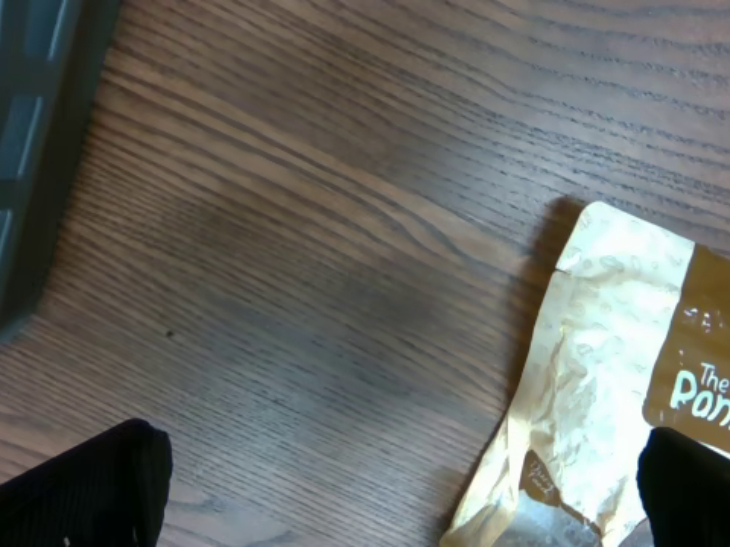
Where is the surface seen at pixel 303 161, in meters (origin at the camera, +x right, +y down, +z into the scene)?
(-0.024, -0.044, 0.198)

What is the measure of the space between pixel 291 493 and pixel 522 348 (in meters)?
0.12

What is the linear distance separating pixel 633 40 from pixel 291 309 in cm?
17.0

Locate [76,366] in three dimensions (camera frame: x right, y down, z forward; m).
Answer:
(-0.128, 0.042, 0.227)

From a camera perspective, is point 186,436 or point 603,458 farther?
point 186,436

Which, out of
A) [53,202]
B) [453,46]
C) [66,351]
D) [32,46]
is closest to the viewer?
[32,46]

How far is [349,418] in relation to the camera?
0.22m

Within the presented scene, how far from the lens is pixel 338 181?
198 mm

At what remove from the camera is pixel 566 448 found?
0.18 metres

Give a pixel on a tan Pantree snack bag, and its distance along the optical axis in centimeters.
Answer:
(671, 379), 16.5 centimeters

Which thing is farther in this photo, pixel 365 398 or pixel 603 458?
pixel 365 398

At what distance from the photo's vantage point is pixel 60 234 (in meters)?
0.21

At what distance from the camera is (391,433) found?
0.22 m

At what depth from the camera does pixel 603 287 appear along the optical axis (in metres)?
0.17

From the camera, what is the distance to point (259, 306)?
212mm

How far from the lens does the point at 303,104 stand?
19.4cm

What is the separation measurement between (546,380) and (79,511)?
151 mm

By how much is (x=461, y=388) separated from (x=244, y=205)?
119 mm
